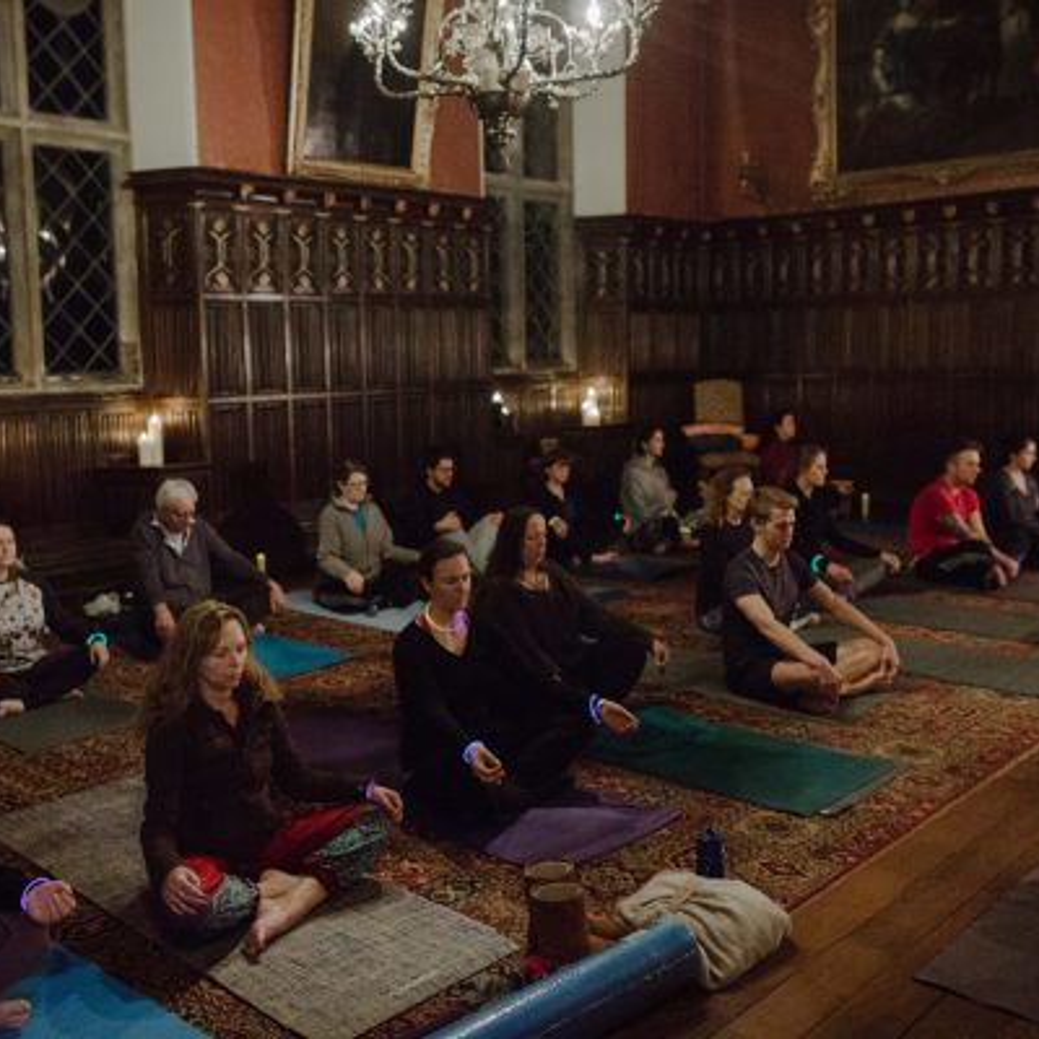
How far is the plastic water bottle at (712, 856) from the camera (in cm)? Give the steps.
Edge pixels: (710, 827), (710, 878)
True size ≈ 14.2 cm
Size in pixels = 878 - 827 = 51 px
Focal length ≈ 1310 px
Distance = focal length × true size / size in pixels = 1310 × 14.2 / 51 = 364.7 cm
